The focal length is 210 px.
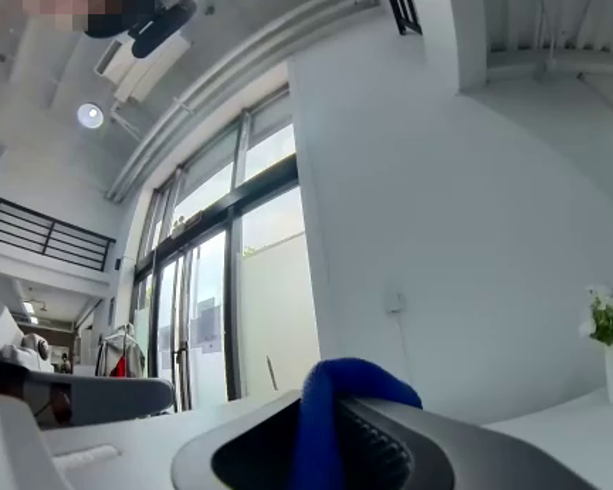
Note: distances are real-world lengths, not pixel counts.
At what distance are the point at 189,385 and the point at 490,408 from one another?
229.9cm

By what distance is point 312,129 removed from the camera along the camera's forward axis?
1519 mm

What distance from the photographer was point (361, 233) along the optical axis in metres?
1.028

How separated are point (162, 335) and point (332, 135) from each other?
105.62 inches

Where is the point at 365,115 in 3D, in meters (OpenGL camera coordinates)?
(0.363, 0.844, -1.307)

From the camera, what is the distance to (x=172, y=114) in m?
3.063

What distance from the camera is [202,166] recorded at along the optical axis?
10.935 feet

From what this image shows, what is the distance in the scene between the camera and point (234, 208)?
6.784 ft

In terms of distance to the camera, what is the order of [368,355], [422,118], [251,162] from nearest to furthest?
1. [368,355]
2. [422,118]
3. [251,162]

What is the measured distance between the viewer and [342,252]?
3.428 ft

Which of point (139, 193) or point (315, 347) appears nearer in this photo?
point (315, 347)

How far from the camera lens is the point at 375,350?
2.609 feet

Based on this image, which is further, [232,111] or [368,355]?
[232,111]

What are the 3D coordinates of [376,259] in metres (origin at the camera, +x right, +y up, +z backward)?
(0.316, -0.058, -0.941)

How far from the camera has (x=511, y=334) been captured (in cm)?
54.8

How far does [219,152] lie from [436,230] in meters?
3.262

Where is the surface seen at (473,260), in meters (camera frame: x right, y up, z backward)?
(0.658, -0.038, -0.722)

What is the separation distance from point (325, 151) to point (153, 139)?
3761 mm

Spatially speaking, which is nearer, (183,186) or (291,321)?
(291,321)

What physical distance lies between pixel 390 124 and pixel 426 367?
1.286 m

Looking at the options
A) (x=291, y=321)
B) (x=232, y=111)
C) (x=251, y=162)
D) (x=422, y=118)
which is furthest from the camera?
(x=232, y=111)

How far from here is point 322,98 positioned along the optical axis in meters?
1.625

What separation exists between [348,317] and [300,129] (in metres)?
1.387
